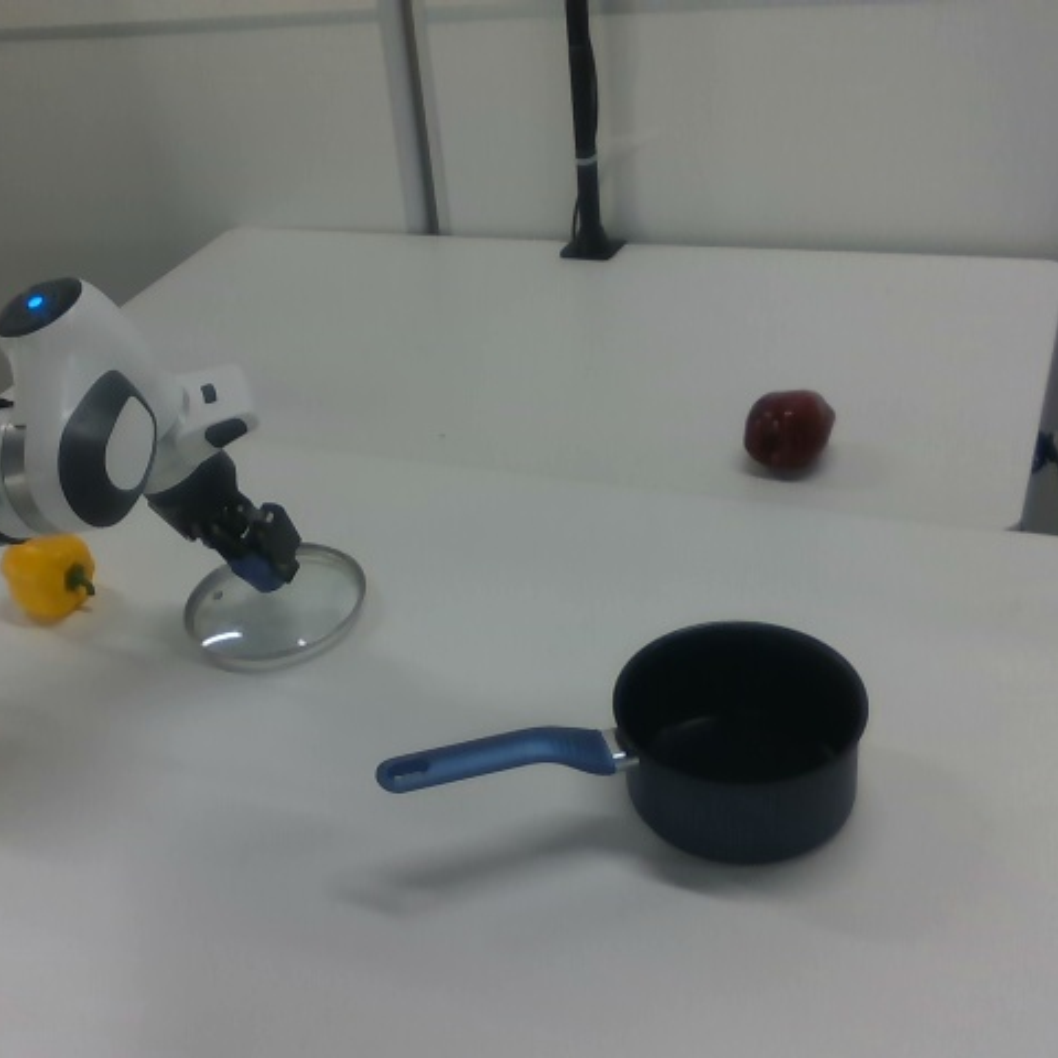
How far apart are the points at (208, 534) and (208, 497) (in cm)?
9.5
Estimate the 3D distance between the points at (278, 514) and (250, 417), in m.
0.102
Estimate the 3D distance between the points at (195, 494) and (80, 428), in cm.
17.2
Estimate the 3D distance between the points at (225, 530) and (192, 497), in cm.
6.2
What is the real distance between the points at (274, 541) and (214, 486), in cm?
7.0
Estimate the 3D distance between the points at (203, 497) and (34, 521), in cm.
17.7
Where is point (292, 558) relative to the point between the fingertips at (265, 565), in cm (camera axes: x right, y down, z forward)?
2.7, -0.7, -3.9
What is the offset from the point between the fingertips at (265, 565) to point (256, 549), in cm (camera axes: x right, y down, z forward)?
-0.1, -1.5, -6.5
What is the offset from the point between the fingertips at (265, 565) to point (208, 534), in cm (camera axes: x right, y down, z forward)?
-4.6, -2.8, -4.1
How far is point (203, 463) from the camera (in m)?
1.069
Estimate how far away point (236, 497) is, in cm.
110.7
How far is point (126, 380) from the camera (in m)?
0.972
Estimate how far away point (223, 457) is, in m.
1.096
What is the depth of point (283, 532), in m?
1.121
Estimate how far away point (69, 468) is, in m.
0.908
